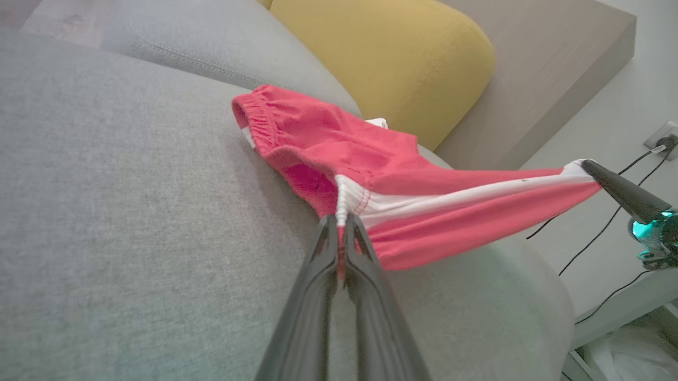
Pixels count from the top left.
Input: Distance of pixel (276, 211) from the lens?
Output: 7.1 inches.
Input: Who's closer to the camera, pixel (223, 346) or pixel (312, 89)?
Output: Pixel (223, 346).
Input: Does the gap between the lens and pixel (302, 310) exceed 2 inches?
Output: Yes.
Input: If you stretched a string from pixel (302, 310) straight to pixel (98, 351), how long would it be?
Output: 3.4 inches.
Input: Is the gap between the camera and pixel (231, 317) smaller than 11 inches?
Output: Yes.
Input: Ranking pixel (127, 44) and pixel (98, 351) by distance from the camera, which comes out farther?
Output: Pixel (127, 44).
Input: Estimate how far pixel (231, 317) lies from pixel (312, 89) in the physical scene.
Output: 22.3 inches.
Input: distance from pixel (276, 211) to pixel (223, 346)?
Output: 3.5 inches.
